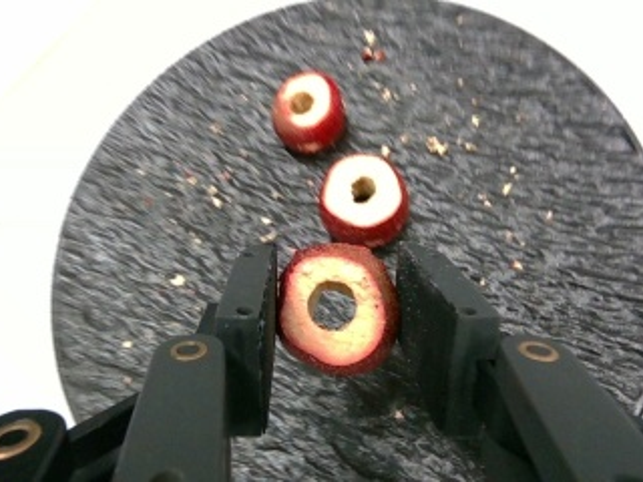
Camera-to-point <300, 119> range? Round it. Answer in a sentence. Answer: Along the camera's viewing axis, point <300, 119> is 16 cm out.
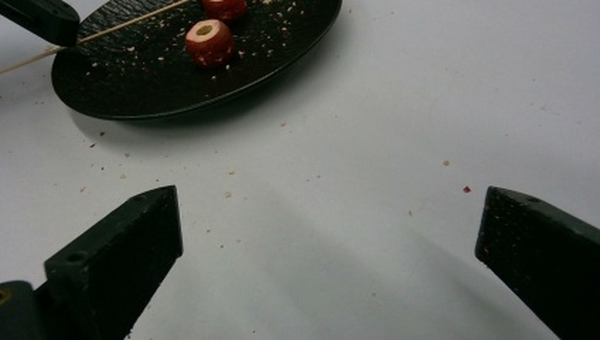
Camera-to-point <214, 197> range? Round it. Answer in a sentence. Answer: Along the camera's viewing axis, point <214, 197> is 15 cm out.
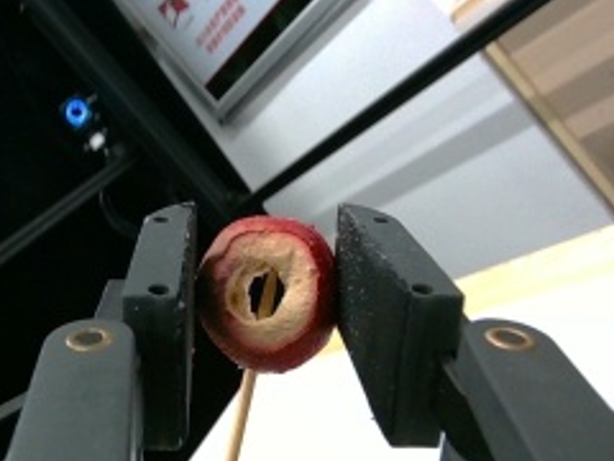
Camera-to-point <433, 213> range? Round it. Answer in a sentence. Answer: Along the camera's viewing axis, point <433, 213> is 188 cm out.
